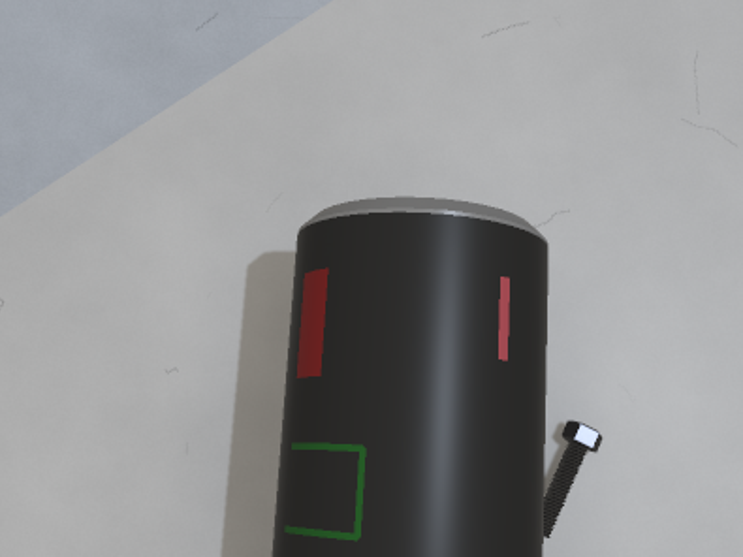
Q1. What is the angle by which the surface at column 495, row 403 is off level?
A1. 28 degrees.

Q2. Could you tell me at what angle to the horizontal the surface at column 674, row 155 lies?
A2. 0 degrees.

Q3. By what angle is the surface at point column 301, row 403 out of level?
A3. 62 degrees.

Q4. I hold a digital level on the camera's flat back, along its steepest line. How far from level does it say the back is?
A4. 13 degrees.

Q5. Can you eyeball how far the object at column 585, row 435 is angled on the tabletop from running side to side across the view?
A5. 64 degrees.

